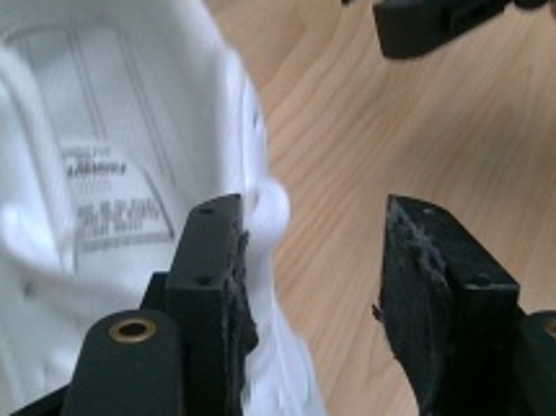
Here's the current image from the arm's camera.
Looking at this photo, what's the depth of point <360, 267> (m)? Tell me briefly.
Looking through the camera, point <360, 267> is about 0.244 m away.

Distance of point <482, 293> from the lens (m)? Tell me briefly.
The distance from the camera to point <482, 293> is 0.075 m.

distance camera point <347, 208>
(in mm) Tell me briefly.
In camera coordinates, point <347, 208> has a depth of 258 mm.

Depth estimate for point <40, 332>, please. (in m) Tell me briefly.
Measured from the camera, point <40, 332> is 0.143 m away.

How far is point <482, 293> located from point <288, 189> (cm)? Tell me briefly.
Measured in 3D, the distance from point <482, 293> to point <288, 189> is 17.8 cm.

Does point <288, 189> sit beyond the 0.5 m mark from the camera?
No

